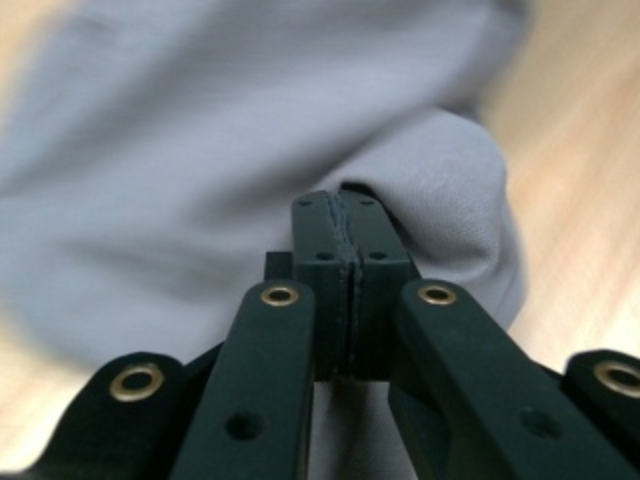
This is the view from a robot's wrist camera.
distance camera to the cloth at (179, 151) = 17 cm
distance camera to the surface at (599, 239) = 19 cm
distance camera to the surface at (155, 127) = 18 cm
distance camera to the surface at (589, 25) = 26 cm
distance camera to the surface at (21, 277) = 17 cm
